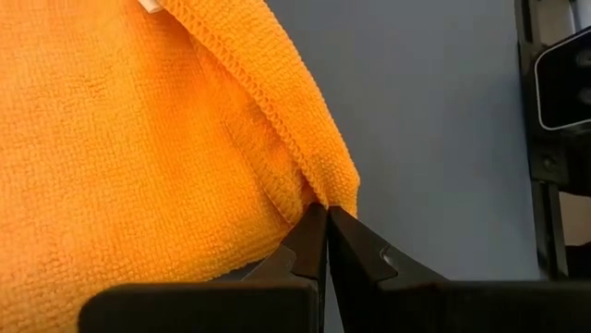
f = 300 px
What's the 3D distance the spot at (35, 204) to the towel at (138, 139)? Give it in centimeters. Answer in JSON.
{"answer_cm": 3.2}
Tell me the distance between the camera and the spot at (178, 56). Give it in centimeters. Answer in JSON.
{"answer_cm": 10.2}
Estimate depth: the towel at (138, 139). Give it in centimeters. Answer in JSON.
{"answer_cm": 9.4}
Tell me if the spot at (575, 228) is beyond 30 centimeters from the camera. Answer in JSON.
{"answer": false}
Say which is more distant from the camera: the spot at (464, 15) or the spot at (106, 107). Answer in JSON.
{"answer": "spot at (464, 15)"}
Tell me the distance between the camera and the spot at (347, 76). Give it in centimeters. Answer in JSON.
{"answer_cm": 13.0}
